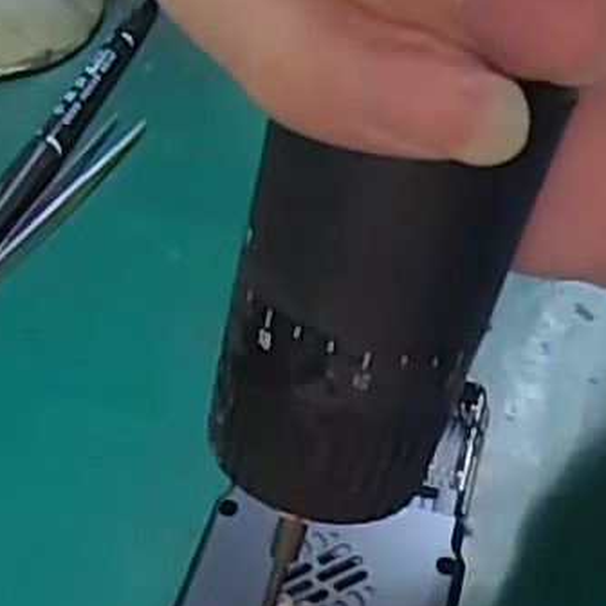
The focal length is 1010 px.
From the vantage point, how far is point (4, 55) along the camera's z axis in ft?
1.167

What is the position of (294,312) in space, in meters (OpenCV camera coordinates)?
(-0.001, 0.001, 0.126)

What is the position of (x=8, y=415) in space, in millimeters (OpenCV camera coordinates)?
(-81, 31, 275)

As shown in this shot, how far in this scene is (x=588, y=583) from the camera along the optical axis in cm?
24.2

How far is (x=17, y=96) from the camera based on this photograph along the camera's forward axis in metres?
0.351

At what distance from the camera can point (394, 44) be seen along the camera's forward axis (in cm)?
10.0

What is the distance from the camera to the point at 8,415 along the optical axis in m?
0.275

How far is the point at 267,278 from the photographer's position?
128mm

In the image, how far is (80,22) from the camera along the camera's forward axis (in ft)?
1.205

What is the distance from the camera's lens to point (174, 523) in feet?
0.891

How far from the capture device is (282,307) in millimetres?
127

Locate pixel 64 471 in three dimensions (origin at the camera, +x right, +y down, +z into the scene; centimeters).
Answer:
(-6.6, 4.7, 27.5)
